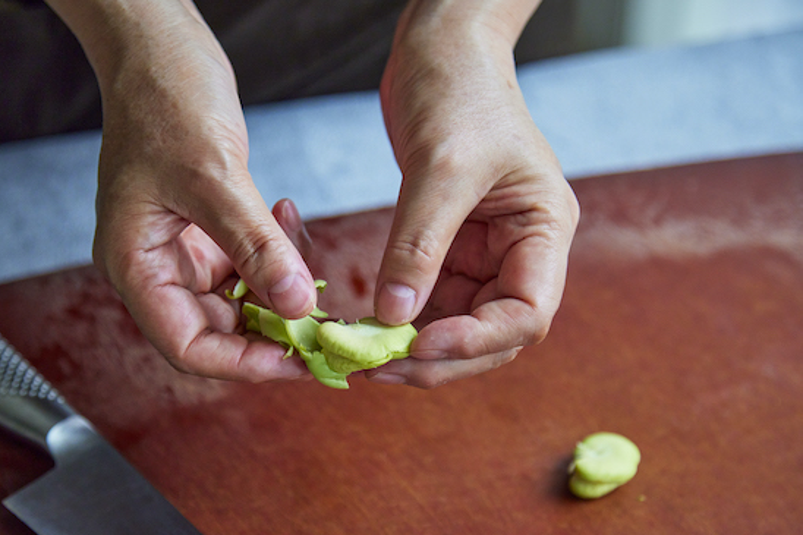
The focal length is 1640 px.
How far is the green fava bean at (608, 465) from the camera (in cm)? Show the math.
Edge pixels: (568, 466), (638, 466)
Real size ≈ 2.5 cm
Apparent size = 638 - 568 = 70 px
Distance from the camera = focal length · real size / apparent size = 1640 · 2.5 / 70 = 58.6 cm
